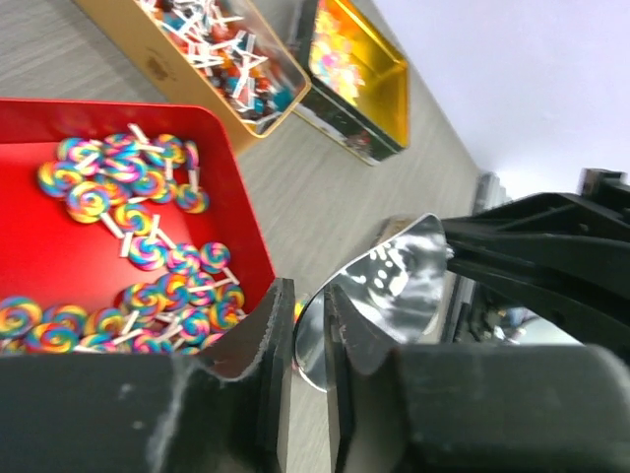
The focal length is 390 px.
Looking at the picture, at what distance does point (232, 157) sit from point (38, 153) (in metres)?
0.126

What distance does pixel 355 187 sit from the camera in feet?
1.577

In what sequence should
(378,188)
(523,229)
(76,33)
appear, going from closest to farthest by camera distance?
(523,229) → (76,33) → (378,188)

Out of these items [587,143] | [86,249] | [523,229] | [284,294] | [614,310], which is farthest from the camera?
[587,143]

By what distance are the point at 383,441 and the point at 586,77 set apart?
2.625 ft

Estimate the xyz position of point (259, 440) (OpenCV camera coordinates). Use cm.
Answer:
(-0.9, 3.4, 6.4)

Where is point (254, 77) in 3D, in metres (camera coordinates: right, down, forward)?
(-0.062, -0.163, 0.389)

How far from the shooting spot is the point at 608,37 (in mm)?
596

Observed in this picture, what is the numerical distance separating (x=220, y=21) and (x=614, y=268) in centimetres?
37.3

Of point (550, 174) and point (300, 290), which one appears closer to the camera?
point (300, 290)

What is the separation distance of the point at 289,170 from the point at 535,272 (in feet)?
0.886

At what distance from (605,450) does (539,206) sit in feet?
0.728

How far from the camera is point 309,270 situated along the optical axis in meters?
0.392

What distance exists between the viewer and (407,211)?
21.63 inches

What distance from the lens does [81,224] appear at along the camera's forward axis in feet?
0.841

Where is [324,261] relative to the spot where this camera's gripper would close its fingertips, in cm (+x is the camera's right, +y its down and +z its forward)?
(1.2, 0.6, 26.0)

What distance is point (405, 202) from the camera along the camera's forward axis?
55.4cm

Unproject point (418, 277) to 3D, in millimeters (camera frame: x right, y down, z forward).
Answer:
(52, 20, 197)

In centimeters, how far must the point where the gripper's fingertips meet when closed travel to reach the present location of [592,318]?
13.0

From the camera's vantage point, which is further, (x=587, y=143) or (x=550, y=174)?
(x=550, y=174)

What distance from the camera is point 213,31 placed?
0.365 m

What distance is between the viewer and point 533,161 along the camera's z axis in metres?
0.777

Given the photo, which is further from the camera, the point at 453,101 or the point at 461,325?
the point at 453,101

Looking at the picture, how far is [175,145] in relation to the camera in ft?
1.007

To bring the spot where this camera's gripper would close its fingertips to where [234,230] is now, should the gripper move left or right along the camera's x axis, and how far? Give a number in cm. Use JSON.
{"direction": "left", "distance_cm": 6.2}

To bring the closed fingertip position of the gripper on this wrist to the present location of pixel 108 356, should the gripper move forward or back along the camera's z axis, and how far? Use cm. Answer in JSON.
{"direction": "back", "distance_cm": 11.5}

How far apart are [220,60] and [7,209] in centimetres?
21.4
